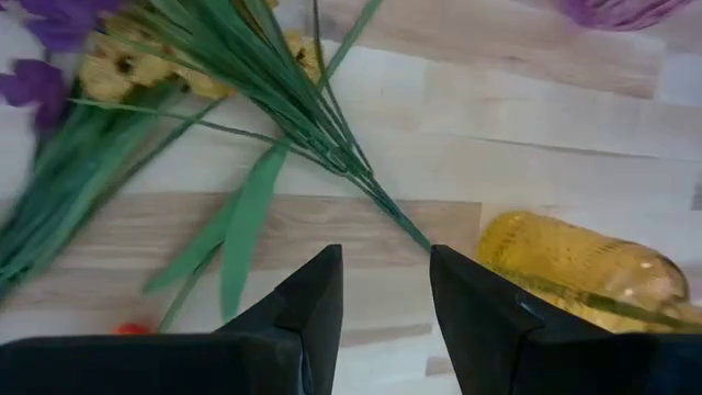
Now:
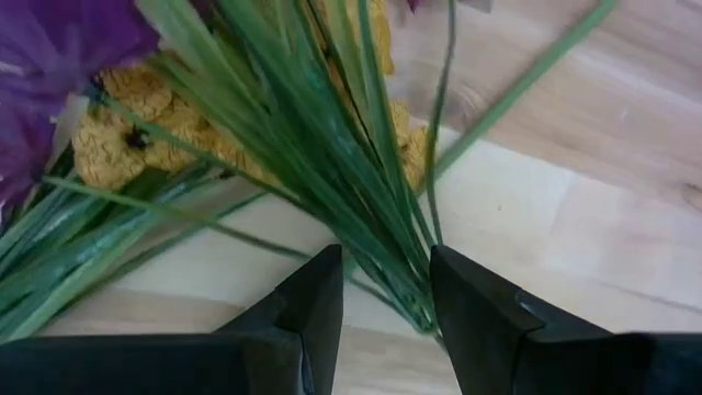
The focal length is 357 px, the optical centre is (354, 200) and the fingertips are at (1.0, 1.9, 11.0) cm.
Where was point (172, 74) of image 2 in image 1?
[143, 17]
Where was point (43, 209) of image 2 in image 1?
[70, 125]
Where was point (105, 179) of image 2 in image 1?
[109, 98]
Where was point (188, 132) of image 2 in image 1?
[159, 57]
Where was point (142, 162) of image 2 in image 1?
[129, 82]
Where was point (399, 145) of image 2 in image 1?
[295, 53]
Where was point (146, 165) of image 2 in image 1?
[132, 83]
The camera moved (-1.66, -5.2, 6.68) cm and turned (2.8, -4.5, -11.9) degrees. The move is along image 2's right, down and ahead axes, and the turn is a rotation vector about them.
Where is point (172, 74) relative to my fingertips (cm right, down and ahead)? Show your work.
Match in image 1: (143, 17)
Lens distortion: small
Corrected for the turn = (143, 17) rotated by (-2.8, 4.5, 11.9) degrees = (221, 11)
Disparity in y = 11 − 74 = -63 px
Pixels from centre = 11 − 200 = -189 px
Depth = (focal length × move down − pixels from centre × move ahead) ÷ disparity = (357 × (-5.2) − (-189) × 6.68) ÷ (-63) = (-1856.4 − (-1262.52)) ÷ (-63) = -593.88 ÷ (-63) = 9.4 cm
Right of the camera = (x − centre x) × depth ÷ focal length = (172 − 354) × 9.4 ÷ 357 = -4.8 cm
Down from the camera = (y − centre y) × depth ÷ focal length = (74 − 200) × 9.4 ÷ 357 = -3.3 cm
Offset = (right, down, depth) − fingertips = (-4.8, -3.3, 9.4) − (1.0, 1.9, 11.0) = (-5.8, -5.2, -1.6) cm
Between the fingers? no
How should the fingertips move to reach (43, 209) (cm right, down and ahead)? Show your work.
Match in image 1: (70, 125)
Lens distortion: small
Corrected for the turn = (70, 125) rotated by (-2.8, 4.5, 11.9) degrees = (134, 96)
Disparity in y = 96 − 209 = -113 px
Pixels from centre = 96 − 200 = -104 px
Depth = (focal length × move down − pixels from centre × move ahead) ÷ disparity = (357 × (-5.2) − (-104) × 6.68) ÷ (-113) = (-1856.4 − (-694.72)) ÷ (-113) = -1161.68 ÷ (-113) = 10.3 cm
Right of the camera = (x − centre x) × depth ÷ focal length = (43 − 354) × 10.3 ÷ 357 = -9.0 cm
Down from the camera = (y − centre y) × depth ÷ focal length = (209 − 200) × 10.3 ÷ 357 = 0.3 cm
Offset = (right, down, depth) − fingertips = (-9.0, 0.3, 10.3) − (1.0, 1.9, 11.0) = (-10.0, -1.6, -0.7) cm
Between the fingers? no
